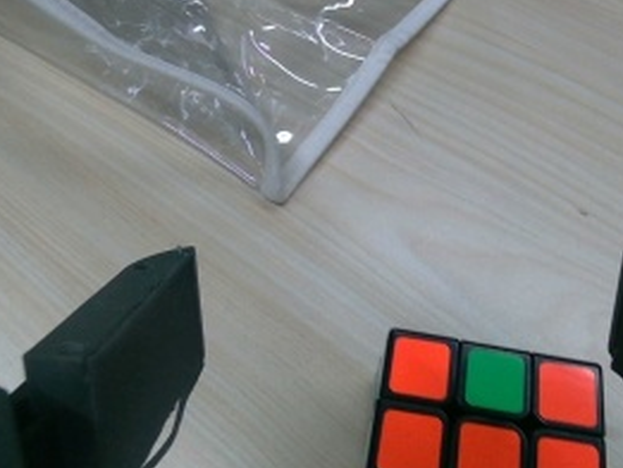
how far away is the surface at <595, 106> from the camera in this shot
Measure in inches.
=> Roughly 9.4 in.
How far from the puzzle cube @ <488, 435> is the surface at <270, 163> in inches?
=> They're about 5.8 in apart.
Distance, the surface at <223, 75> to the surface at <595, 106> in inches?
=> About 7.1 in apart.
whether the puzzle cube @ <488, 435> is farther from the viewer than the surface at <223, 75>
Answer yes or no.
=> No.
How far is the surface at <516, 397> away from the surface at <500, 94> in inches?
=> I get 6.6 in.
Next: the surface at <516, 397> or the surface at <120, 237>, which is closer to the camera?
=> The surface at <516, 397>, I think.
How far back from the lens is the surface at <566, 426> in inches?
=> About 4.7 in from the camera.
